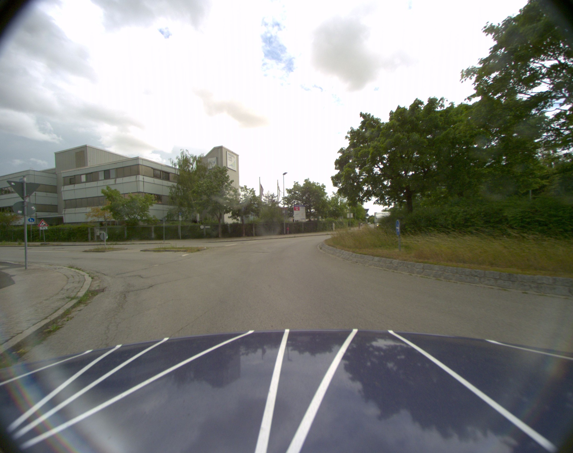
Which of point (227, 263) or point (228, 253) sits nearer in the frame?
point (227, 263)

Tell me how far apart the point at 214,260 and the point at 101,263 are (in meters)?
5.91

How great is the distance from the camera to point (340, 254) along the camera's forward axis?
8274 mm

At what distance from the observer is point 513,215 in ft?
22.0

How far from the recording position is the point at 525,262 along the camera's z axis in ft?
14.7

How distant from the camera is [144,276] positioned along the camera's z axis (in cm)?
730

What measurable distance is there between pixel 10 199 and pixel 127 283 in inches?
2789

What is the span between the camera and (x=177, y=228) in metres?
24.4

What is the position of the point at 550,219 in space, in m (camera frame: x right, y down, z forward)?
(8.01, -0.27, 6.14)

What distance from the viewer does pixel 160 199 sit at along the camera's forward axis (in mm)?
38802

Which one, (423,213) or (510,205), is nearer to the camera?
(510,205)

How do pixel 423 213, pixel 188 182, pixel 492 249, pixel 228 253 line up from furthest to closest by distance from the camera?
pixel 188 182, pixel 228 253, pixel 423 213, pixel 492 249

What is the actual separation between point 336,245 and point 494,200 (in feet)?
20.9

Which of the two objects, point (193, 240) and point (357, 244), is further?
point (193, 240)

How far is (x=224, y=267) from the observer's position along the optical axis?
8273 millimetres

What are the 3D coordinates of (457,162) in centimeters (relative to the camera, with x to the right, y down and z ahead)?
(879, -341, 1038)

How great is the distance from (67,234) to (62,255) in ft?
57.8

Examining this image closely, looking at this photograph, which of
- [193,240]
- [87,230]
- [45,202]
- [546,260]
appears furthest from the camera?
[45,202]

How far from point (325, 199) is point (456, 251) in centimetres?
2750

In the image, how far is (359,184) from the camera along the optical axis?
495 inches

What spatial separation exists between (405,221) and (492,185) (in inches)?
420

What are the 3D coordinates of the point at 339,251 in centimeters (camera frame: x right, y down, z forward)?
(219, 95, 857)

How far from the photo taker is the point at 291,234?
2387 centimetres
